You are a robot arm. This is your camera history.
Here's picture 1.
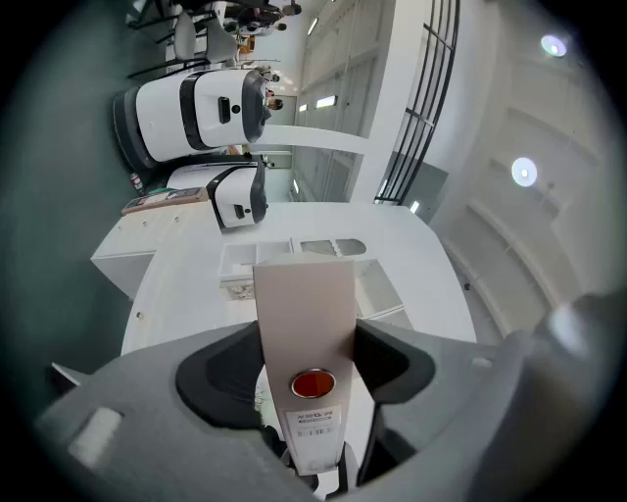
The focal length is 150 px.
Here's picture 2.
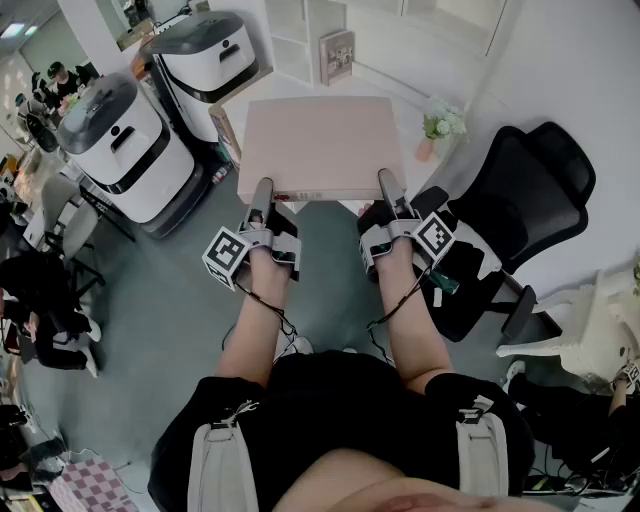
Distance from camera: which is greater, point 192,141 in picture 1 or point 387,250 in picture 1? Point 387,250 in picture 1.
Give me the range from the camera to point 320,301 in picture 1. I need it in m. Approx. 0.078 m.
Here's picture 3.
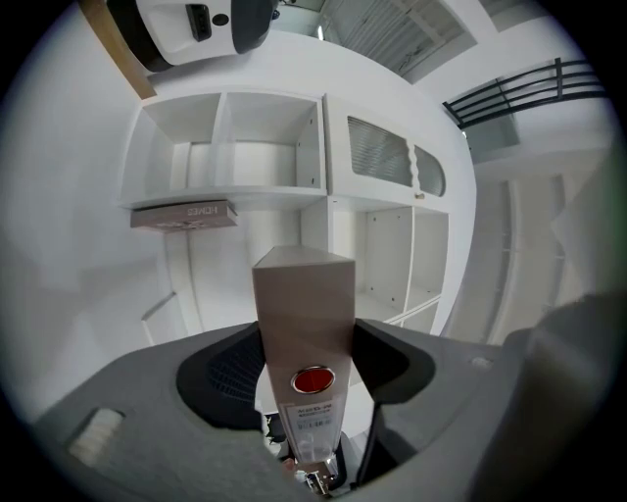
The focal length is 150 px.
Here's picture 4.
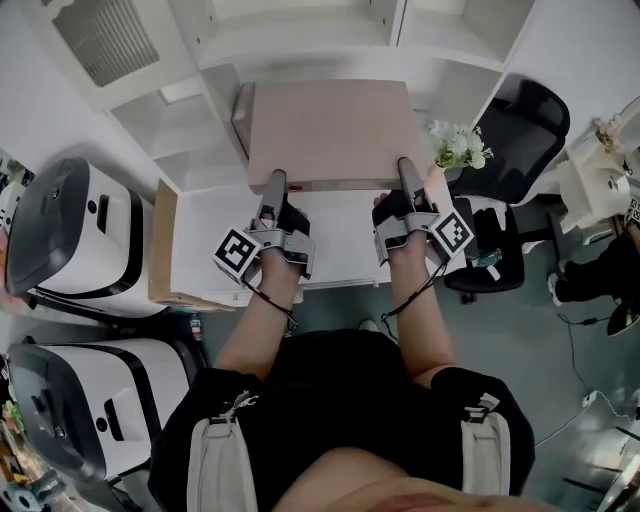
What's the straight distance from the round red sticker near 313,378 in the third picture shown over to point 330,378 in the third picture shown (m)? Approx. 0.011 m.
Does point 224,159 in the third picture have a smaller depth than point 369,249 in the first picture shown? Yes.
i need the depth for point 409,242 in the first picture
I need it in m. Approx. 1.862 m.
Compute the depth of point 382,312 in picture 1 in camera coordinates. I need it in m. Approx. 0.831 m.
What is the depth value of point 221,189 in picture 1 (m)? Approx. 1.053 m.
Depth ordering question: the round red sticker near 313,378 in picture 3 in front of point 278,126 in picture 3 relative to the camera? Yes.
